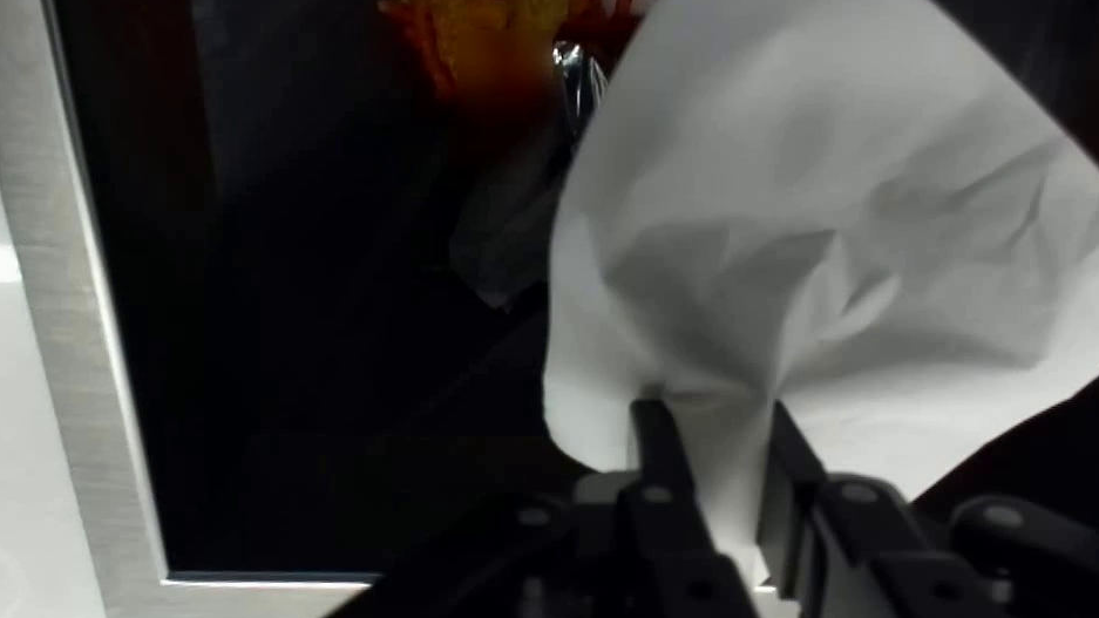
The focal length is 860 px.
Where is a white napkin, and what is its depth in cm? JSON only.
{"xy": [852, 249], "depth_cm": 16.1}
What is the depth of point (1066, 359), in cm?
17.1
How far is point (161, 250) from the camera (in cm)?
21.0
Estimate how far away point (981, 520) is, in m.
0.121
